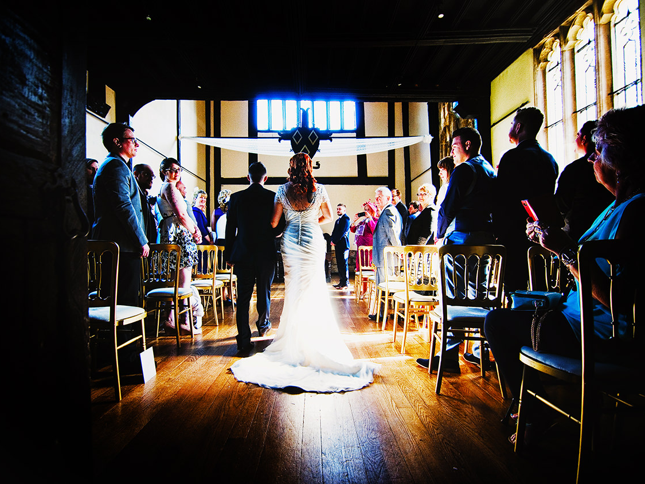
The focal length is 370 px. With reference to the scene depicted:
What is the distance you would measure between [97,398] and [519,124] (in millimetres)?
3344

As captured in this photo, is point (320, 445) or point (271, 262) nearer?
point (320, 445)

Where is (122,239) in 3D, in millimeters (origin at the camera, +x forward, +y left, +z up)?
(2843, 1571, 17)

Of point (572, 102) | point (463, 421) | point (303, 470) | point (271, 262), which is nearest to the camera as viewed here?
point (303, 470)

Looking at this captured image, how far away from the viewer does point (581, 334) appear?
1383mm

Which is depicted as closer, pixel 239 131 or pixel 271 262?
pixel 271 262

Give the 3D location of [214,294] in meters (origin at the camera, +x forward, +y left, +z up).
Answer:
(4.48, 1.32, -0.64)

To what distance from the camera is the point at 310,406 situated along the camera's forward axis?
7.11ft

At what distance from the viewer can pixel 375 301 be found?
5.26m

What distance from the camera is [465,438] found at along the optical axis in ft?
5.82

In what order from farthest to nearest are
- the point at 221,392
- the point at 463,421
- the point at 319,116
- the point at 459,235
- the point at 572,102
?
1. the point at 319,116
2. the point at 572,102
3. the point at 459,235
4. the point at 221,392
5. the point at 463,421

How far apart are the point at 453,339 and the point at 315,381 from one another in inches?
44.2

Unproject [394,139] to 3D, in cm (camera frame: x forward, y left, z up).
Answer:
(897, -174, 248)

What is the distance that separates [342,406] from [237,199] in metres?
2.02

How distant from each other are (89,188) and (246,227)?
1.50 metres

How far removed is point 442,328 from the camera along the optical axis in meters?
2.43

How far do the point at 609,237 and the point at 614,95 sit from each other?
11.9ft

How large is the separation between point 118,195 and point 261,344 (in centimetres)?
187

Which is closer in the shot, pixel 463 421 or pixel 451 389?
pixel 463 421

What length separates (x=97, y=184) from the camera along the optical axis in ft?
9.08

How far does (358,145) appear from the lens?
9356 millimetres

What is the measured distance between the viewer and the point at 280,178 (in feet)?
42.2

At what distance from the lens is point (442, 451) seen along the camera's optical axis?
165cm
